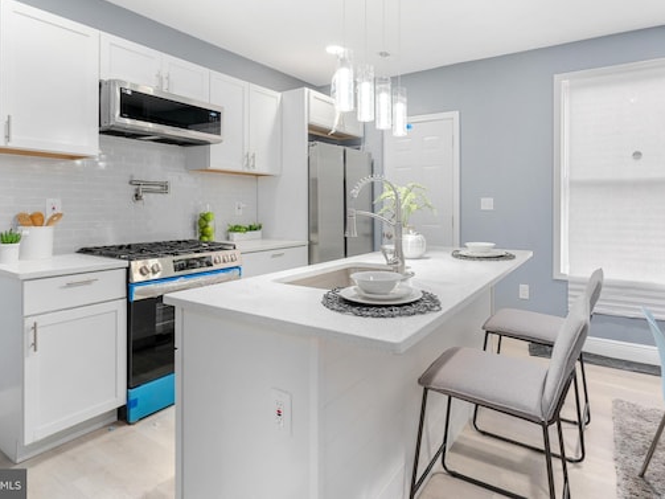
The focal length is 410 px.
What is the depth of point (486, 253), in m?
2.515
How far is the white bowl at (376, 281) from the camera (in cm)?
133.1
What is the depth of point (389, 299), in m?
1.363
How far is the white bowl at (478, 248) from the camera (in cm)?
255.5
